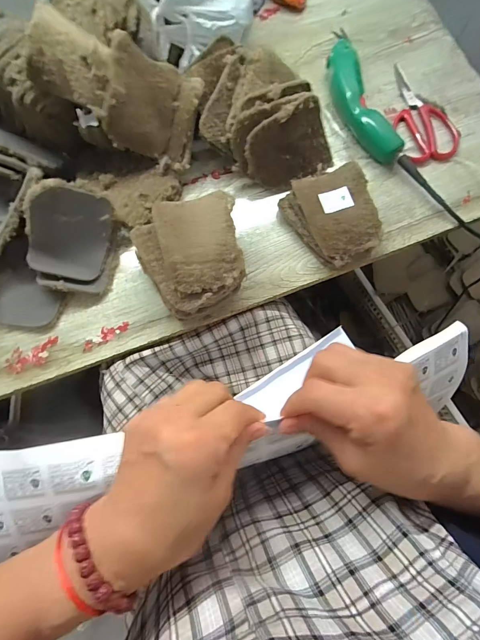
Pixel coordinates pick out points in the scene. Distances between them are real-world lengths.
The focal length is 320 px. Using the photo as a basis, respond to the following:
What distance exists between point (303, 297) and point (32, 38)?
0.743m

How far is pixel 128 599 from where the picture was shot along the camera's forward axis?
169 mm

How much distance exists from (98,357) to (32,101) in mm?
320

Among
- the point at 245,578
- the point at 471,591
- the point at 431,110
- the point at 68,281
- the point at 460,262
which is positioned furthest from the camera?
the point at 460,262

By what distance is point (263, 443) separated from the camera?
234 mm

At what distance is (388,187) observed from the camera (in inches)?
19.66

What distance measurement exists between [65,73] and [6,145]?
4.94 inches

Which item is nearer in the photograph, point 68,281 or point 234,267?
point 234,267

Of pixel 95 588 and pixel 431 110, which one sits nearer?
pixel 95 588

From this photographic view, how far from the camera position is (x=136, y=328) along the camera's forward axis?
1.465 ft

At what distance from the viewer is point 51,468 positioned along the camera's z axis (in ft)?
0.761

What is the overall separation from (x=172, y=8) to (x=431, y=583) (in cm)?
68.2

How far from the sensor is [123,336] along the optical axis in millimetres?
447

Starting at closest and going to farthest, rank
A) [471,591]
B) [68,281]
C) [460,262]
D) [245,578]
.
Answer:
[471,591] < [245,578] < [68,281] < [460,262]

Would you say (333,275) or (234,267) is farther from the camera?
(333,275)

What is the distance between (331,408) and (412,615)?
106 millimetres

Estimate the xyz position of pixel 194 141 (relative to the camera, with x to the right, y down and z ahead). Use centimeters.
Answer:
(-6.5, -25.8, 48.6)

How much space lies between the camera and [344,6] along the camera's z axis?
60.1 cm

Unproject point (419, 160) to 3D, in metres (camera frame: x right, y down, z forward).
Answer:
(0.277, -0.244, 0.501)

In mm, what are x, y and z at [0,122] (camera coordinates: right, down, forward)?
(-363, -297, 522)

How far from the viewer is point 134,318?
0.457 meters

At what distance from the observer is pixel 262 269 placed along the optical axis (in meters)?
0.468

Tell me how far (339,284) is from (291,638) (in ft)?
2.813
